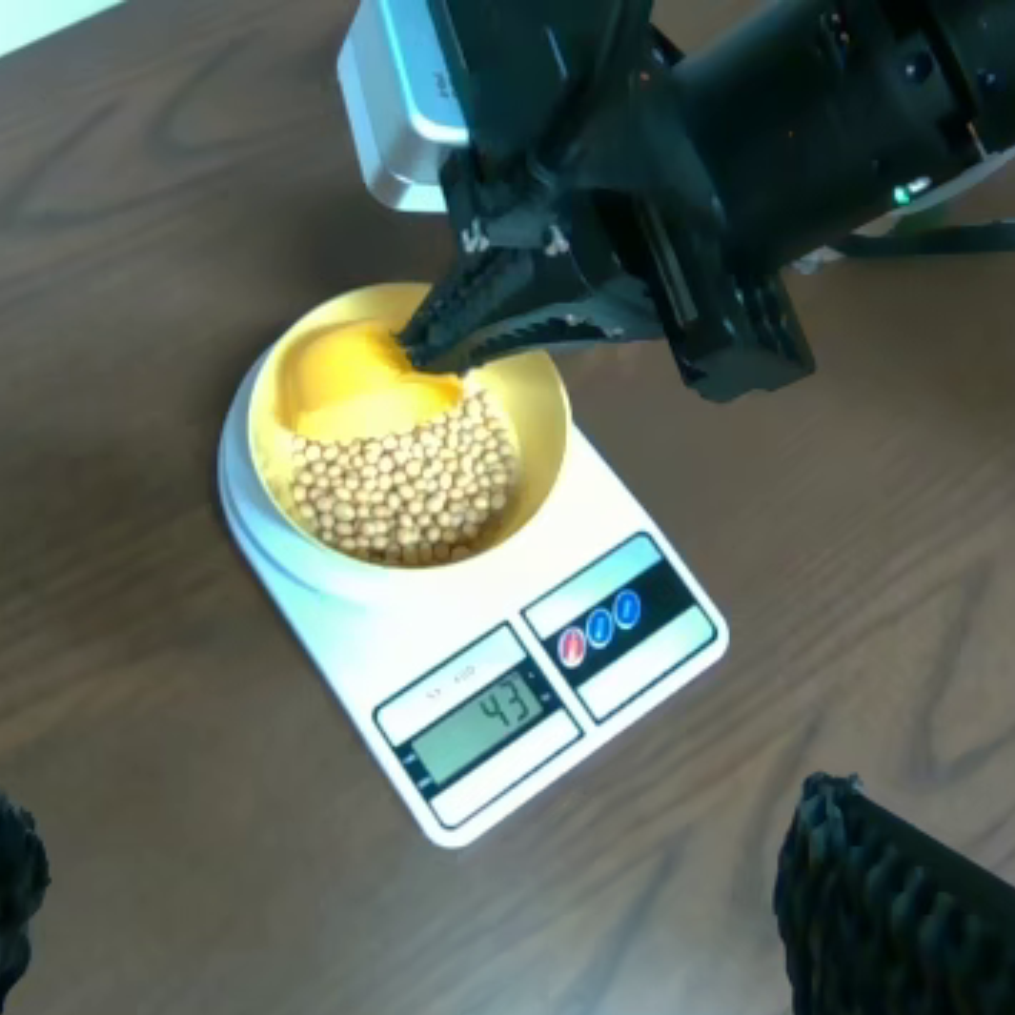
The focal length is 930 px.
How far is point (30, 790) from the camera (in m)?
0.368
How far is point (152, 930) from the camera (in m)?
0.350
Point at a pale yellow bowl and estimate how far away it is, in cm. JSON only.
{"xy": [521, 384], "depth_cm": 37.1}
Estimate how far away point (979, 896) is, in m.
0.071
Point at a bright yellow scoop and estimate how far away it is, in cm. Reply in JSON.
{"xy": [358, 395], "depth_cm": 31.9}
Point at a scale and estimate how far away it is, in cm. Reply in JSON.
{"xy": [498, 670], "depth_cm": 37.6}
